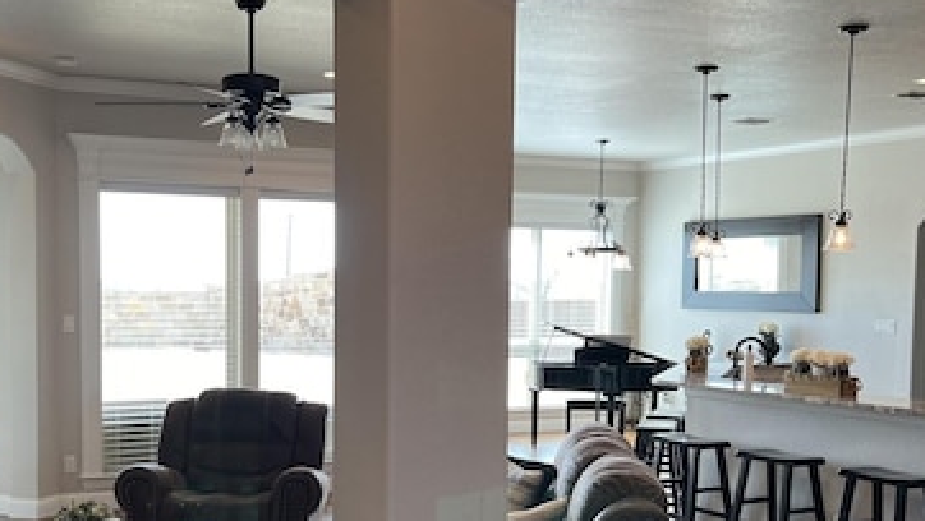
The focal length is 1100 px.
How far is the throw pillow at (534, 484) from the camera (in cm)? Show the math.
Edge pixels: (512, 457), (512, 512)
True span: about 24.4 cm
Span in pixels = 512 - 457 = 55 px
Depth = focal length * true span / span in pixels = 1100 * 24.4 / 55 = 488.0 cm
